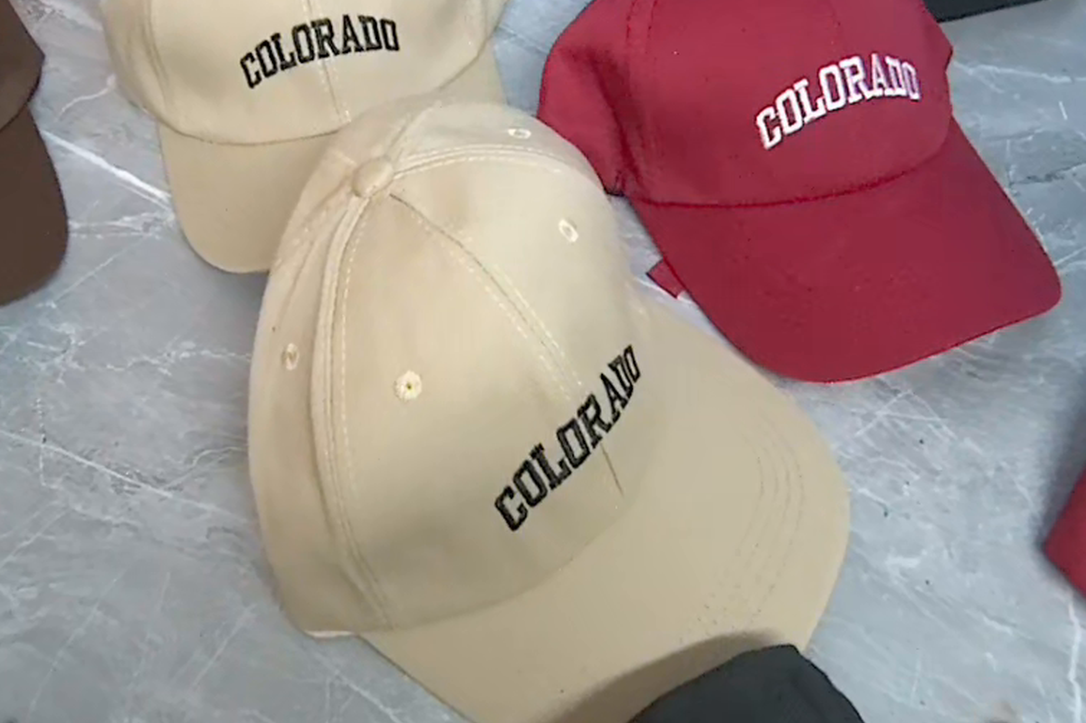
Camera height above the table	367 mm
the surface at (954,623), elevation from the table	0 mm
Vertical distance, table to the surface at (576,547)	25 mm
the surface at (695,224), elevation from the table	19 mm
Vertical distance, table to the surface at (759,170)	46 mm
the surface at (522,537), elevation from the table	39 mm
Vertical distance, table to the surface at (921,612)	0 mm
